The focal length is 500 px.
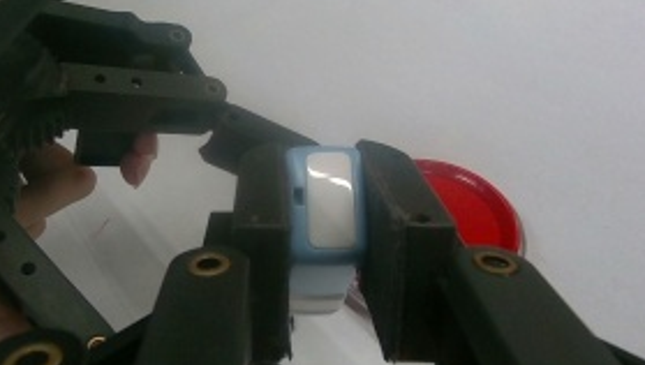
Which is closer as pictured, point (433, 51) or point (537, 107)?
point (537, 107)

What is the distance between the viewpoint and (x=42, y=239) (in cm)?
24.1

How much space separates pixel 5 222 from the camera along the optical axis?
108 millimetres

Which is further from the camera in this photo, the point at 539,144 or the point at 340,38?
the point at 340,38

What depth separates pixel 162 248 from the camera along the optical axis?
0.764ft

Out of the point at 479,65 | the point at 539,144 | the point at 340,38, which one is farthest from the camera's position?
the point at 340,38

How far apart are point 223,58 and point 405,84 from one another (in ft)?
0.418

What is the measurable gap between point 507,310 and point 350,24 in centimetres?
32.5

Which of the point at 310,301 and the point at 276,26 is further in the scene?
the point at 276,26

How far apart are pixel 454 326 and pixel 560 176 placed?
0.196 metres

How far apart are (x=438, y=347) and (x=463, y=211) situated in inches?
5.72

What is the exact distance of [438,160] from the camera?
0.780 feet

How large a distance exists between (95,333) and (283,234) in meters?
0.059

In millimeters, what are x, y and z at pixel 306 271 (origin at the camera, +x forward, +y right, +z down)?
(92, -3, 16)

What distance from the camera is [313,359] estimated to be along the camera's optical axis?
0.629 feet

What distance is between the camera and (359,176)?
96 mm

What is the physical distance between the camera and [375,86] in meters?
0.307

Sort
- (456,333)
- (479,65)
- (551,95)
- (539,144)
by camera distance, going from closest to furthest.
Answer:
(456,333) < (539,144) < (551,95) < (479,65)

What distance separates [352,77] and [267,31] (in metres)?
0.090

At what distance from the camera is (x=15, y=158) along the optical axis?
124mm

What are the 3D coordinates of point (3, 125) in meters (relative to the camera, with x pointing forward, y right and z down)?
(0.116, -0.078, -0.014)

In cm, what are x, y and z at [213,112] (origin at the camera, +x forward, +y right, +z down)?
(14.6, -3.2, -2.1)

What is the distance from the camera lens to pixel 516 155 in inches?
10.18
